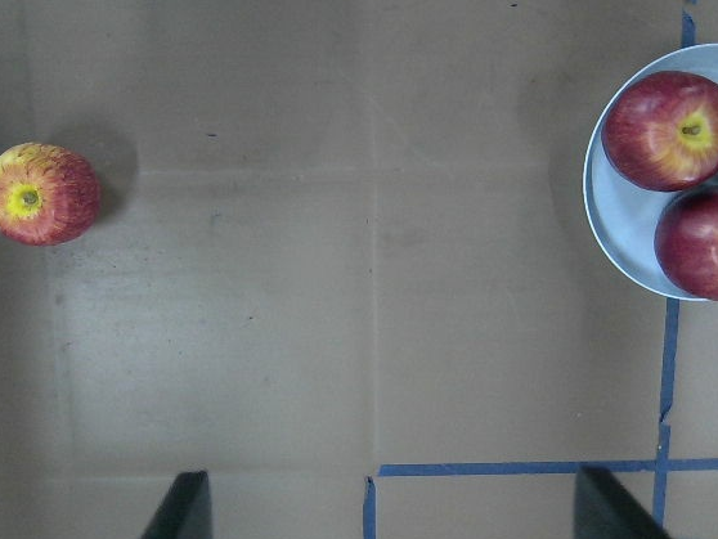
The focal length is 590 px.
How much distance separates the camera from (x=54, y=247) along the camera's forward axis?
1.481 ft

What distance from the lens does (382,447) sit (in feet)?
1.578

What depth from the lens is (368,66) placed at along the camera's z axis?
0.435m

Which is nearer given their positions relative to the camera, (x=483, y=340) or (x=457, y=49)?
(x=457, y=49)

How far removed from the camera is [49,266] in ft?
1.489

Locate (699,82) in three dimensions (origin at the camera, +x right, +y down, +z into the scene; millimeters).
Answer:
(217, -119, 379)

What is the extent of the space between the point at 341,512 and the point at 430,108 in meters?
0.329

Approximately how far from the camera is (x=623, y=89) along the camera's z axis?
412mm

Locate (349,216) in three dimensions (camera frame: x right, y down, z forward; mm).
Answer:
(-7, -40, 452)

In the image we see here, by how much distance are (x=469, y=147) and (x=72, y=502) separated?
42.7cm

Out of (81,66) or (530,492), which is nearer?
(81,66)

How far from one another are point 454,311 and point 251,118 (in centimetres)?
21.3

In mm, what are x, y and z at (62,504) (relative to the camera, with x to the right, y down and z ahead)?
(-244, 194, 485)

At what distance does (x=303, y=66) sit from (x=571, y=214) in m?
0.230

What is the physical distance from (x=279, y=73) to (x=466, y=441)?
321 mm

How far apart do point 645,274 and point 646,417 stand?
12.0cm

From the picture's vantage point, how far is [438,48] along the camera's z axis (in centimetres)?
43.4

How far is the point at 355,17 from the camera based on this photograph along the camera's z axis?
429mm

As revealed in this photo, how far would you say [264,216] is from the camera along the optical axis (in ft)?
1.479

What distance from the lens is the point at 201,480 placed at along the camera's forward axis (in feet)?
0.462

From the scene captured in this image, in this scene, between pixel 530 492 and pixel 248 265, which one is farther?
pixel 530 492
